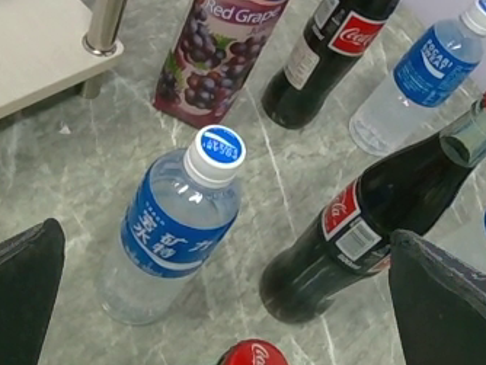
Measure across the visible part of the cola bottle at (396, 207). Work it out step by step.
Actual size: about 5.5 cm
Opposite edges: (365, 172), (421, 235)
Apparent size = sqrt((421 - 365)^2 + (235 - 172)^2) = 84 px
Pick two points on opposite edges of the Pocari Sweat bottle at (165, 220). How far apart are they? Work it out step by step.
Actual size: about 6.0 cm
Opposite edges: (131, 202), (216, 246)
Apparent size = sqrt((216 - 131)^2 + (246 - 202)^2) = 96 px
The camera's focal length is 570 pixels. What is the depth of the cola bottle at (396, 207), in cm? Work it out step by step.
Distance from the camera = focal length * actual size / apparent size = 570 * 5.5 / 84 = 37.3 cm
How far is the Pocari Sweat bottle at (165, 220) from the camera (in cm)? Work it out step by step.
Distance from the camera = focal length * actual size / apparent size = 570 * 6.0 / 96 = 35.6 cm
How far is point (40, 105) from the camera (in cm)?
53.4
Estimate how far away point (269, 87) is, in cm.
63.4
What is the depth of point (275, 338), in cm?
49.7
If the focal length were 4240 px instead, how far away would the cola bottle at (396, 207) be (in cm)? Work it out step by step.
Distance from the camera = focal length * actual size / apparent size = 4240 * 5.5 / 84 = 277.6 cm
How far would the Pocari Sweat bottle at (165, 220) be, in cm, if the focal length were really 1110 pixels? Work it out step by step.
Distance from the camera = focal length * actual size / apparent size = 1110 * 6.0 / 96 = 69.4 cm
